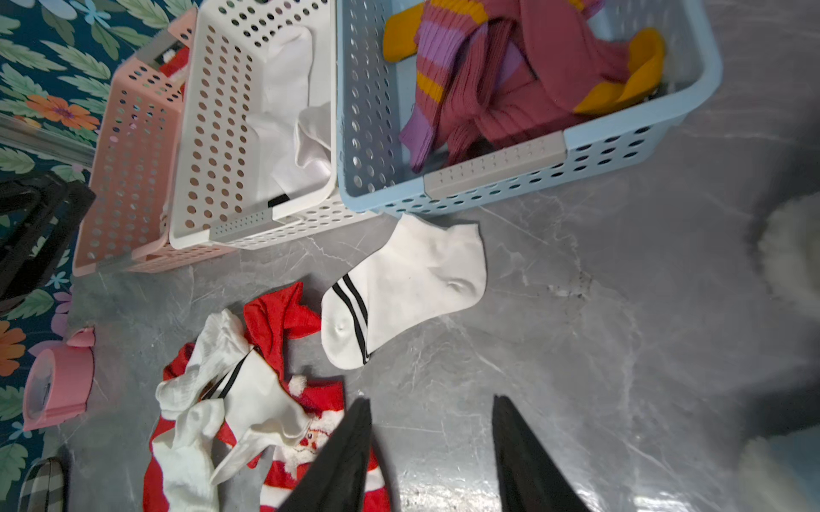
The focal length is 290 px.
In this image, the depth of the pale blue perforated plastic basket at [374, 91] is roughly 10.3 inches.
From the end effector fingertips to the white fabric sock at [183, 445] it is 13.2 inches.
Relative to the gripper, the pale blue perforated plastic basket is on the left.
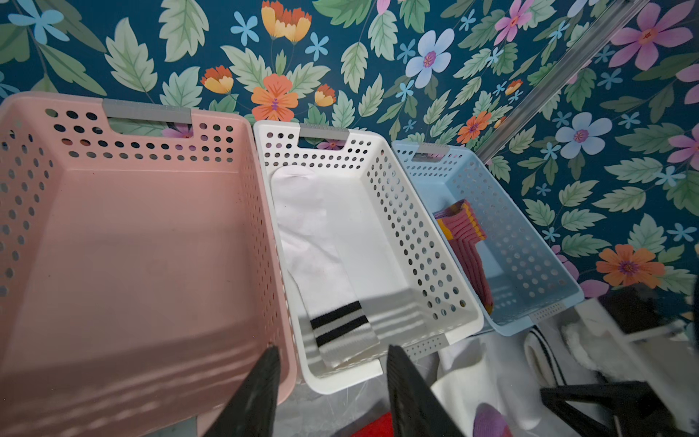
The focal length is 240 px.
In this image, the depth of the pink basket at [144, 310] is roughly 9.1 inches.
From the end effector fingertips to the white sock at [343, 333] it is 7.9 inches.
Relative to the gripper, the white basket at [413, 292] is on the right.
